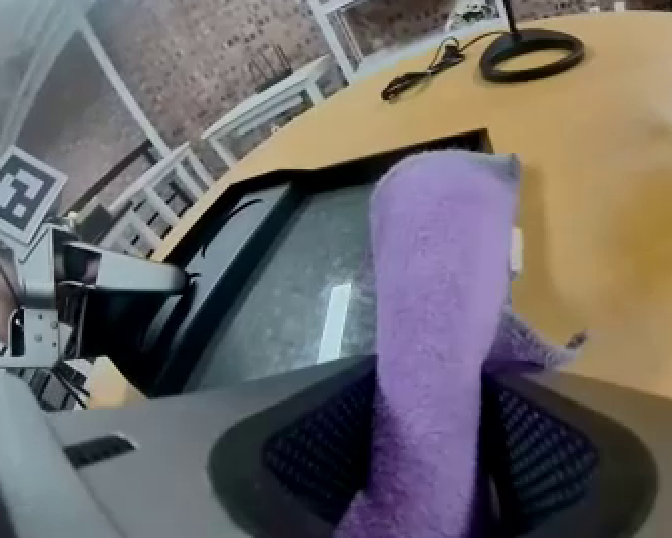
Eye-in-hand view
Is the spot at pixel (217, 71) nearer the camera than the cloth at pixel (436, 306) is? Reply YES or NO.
NO
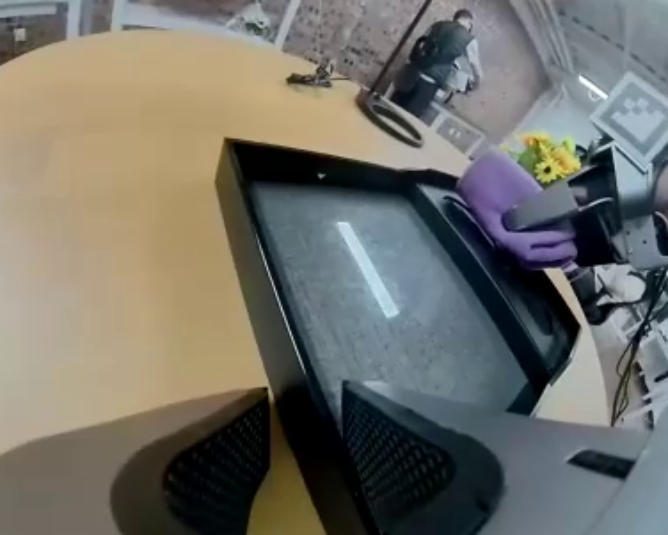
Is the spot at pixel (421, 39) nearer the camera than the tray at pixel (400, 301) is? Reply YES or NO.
NO
